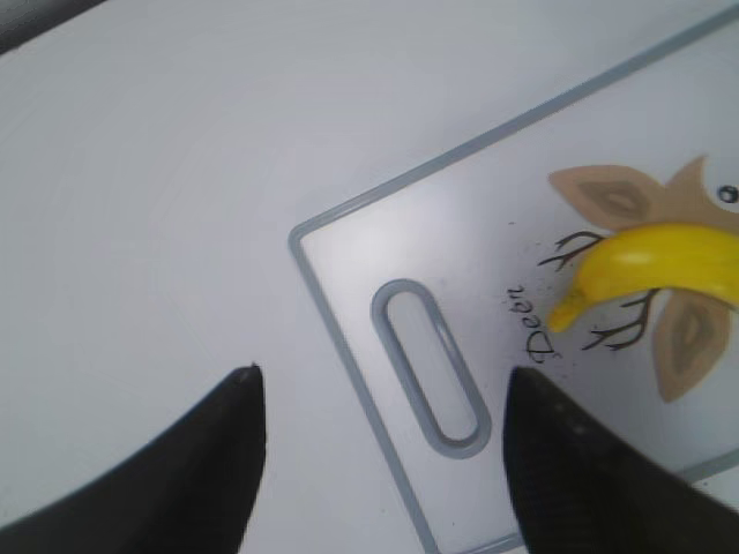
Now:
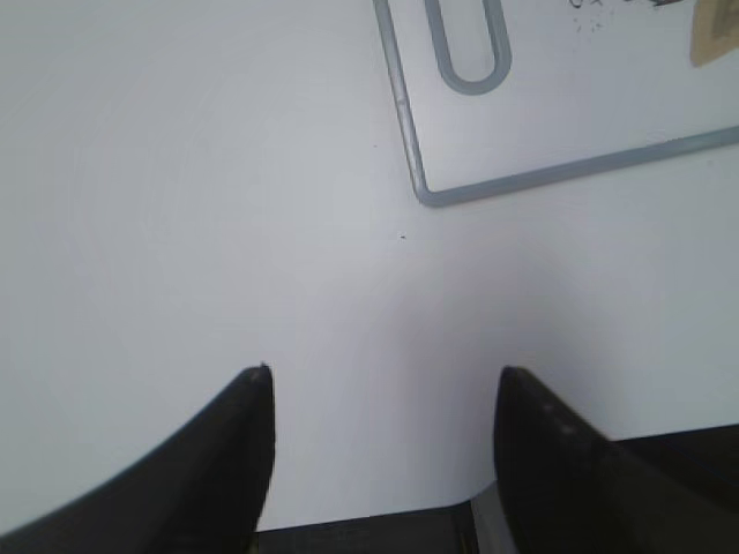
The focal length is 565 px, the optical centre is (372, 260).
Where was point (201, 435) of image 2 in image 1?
on the gripper
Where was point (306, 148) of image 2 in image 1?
[318, 523]
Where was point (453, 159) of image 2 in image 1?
[457, 520]
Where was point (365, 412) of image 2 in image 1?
out of view
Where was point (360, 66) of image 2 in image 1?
[352, 440]
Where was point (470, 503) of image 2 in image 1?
out of view
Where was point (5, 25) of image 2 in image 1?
[31, 454]
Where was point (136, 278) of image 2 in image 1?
out of view
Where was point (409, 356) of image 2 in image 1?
out of view
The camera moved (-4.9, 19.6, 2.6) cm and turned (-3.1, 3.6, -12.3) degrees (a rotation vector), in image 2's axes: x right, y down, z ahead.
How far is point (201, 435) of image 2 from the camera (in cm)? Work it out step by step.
In image 1: it moves with the camera, so can't triangulate
Depth by eye ≈ 8.8 cm
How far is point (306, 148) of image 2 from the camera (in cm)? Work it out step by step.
In image 1: (318, 523)
Lens distortion: small
With the camera's turn undone = (318, 523) rotated by (3.1, -3.6, 12.3) degrees = (233, 469)
Parallax in y = 469 - 148 = 321 px
Pixels from centre = 469 - 260 = 209 px
Depth = (focal length · move down - pixels from centre · move ahead) / parallax = (565 · 19.6 - 209 · 2.6) / 321 = (11074 - 543.4) / 321 = 10530.6 / 321 = 32.8 cm
